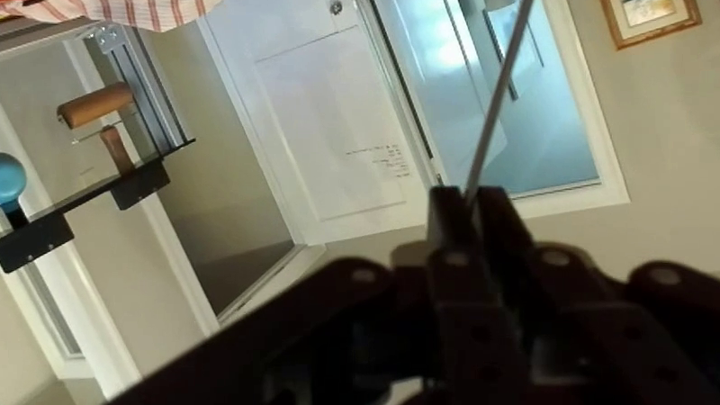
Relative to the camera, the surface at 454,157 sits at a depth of 12 feet.
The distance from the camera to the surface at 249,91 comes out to 12 feet.
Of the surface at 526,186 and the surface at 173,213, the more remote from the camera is the surface at 173,213.
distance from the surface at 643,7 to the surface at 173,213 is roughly 9 feet
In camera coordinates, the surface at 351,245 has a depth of 12 feet.
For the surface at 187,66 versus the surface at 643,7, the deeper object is the surface at 187,66.
